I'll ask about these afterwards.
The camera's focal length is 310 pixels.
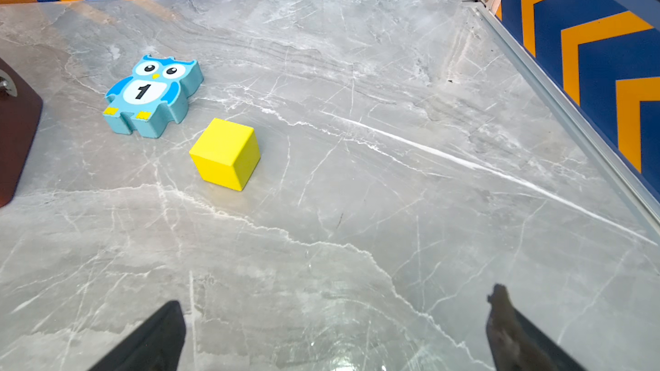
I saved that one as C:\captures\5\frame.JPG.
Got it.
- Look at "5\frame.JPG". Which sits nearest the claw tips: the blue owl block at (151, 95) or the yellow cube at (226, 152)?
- the yellow cube
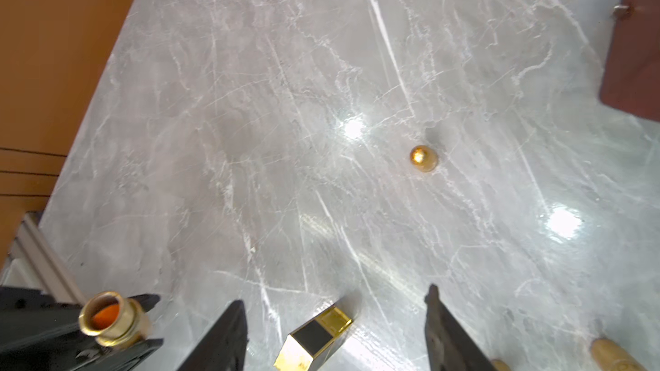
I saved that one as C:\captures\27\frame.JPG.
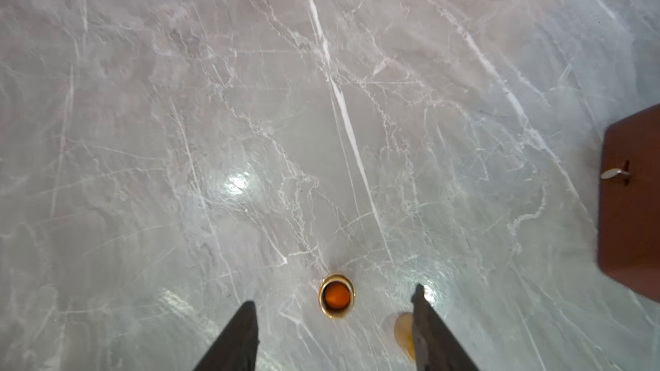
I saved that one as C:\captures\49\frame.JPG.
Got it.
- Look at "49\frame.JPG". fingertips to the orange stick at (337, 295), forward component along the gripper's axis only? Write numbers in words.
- thirty-five millimetres
